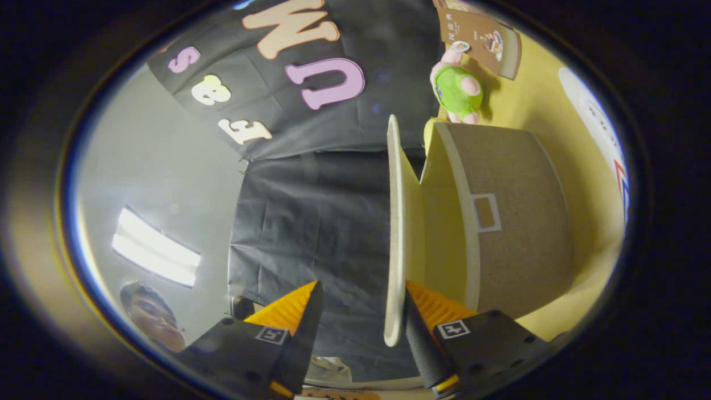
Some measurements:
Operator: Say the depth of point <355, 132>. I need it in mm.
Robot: 921 mm.
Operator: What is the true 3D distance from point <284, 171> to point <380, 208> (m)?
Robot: 0.676 m.
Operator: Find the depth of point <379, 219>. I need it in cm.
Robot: 86.4 cm.
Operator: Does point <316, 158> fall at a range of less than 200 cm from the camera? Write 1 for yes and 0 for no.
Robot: 1
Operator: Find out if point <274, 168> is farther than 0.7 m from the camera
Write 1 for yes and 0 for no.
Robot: 1
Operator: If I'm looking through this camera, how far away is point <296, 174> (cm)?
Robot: 109.2 cm.
